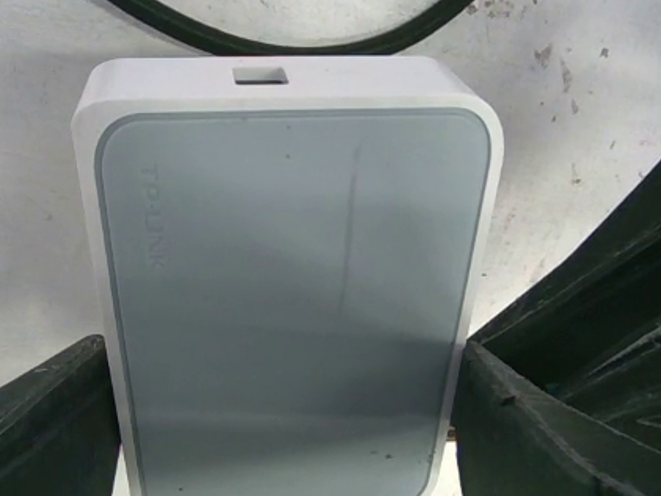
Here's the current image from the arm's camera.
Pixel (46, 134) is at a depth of 0.164 m.
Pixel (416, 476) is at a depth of 0.152 m.
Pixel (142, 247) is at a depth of 0.112 m.
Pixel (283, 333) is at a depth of 0.126 m.
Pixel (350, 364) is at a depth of 0.132 m.
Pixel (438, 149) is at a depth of 0.113 m.
